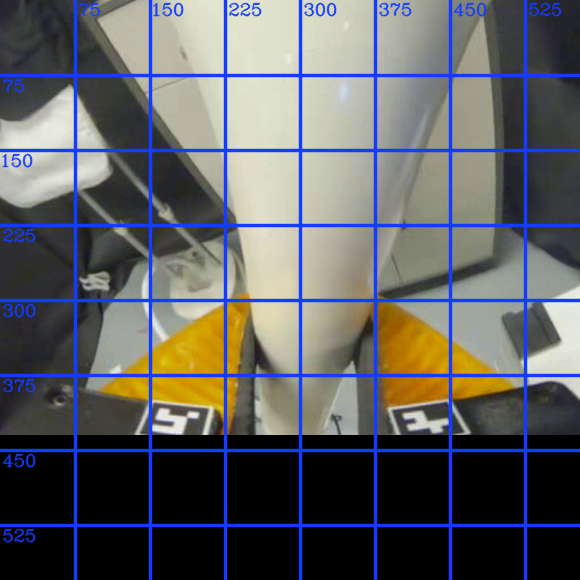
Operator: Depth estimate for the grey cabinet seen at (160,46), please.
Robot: 19.0 inches
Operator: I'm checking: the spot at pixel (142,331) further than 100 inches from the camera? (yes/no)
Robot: no
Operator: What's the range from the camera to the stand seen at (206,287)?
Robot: 56.3 inches
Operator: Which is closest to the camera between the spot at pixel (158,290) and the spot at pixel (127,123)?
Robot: the spot at pixel (127,123)
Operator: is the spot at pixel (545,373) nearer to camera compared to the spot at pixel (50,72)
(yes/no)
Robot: yes
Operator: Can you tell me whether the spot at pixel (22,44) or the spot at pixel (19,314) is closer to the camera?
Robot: the spot at pixel (22,44)
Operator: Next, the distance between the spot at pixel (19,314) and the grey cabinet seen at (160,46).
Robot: 55.7 inches
